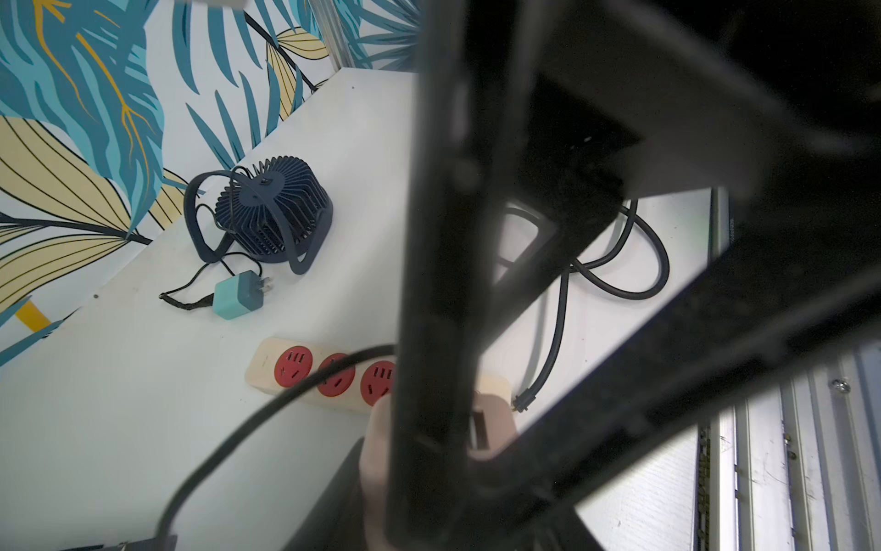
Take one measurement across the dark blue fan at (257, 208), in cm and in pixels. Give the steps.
True span ≈ 12.4 cm
Edge pixels: (252, 256), (264, 161)
Apparent span = √((264 − 252)² + (256 − 161)²) = 96 px
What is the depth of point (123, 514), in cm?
27.2
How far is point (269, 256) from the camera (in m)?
0.400
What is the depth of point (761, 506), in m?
0.212
